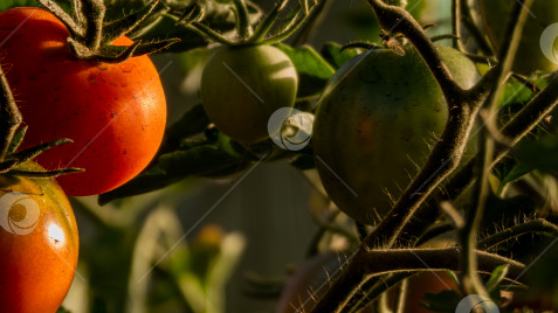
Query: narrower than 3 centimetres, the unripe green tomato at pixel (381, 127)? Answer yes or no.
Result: no
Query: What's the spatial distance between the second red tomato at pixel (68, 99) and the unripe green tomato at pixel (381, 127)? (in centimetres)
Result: approx. 10 centimetres
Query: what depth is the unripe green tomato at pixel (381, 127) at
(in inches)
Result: approx. 17 inches
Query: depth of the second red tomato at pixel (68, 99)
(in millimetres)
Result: approx. 418 millimetres
